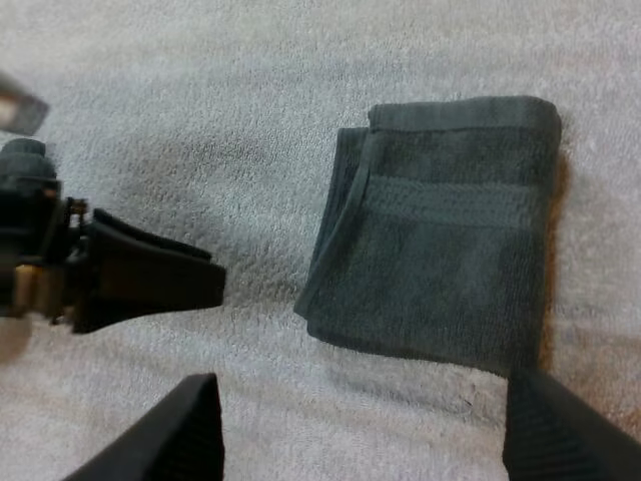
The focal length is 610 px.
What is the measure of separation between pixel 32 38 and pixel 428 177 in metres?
0.460

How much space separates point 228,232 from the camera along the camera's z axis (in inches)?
17.74

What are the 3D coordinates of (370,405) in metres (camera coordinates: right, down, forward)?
(0.026, 0.095, 0.374)

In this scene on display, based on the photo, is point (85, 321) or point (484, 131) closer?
point (85, 321)

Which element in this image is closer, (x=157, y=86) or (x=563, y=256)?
(x=563, y=256)

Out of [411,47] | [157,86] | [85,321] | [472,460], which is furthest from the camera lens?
[157,86]

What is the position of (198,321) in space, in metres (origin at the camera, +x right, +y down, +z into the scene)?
(-0.094, 0.052, 0.444)

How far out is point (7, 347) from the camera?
0.521 metres

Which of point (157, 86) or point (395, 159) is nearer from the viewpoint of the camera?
point (395, 159)

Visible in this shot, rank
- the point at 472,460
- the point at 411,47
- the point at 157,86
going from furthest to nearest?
the point at 157,86, the point at 411,47, the point at 472,460

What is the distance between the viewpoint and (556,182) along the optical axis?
0.352m

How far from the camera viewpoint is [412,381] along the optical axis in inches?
14.41

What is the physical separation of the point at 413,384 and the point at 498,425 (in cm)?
5.3

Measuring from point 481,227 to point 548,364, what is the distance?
0.271ft

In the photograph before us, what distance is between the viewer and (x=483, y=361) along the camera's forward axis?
327 millimetres

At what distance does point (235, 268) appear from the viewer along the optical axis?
0.441 metres

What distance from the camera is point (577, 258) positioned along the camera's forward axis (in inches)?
13.44

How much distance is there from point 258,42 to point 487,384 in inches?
12.19

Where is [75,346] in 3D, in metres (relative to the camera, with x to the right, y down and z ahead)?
(-0.200, 0.077, 0.489)

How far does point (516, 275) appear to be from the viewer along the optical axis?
12.95 inches

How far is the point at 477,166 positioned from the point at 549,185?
0.134 feet

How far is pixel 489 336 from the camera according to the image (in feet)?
1.068

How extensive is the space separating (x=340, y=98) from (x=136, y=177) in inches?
7.31
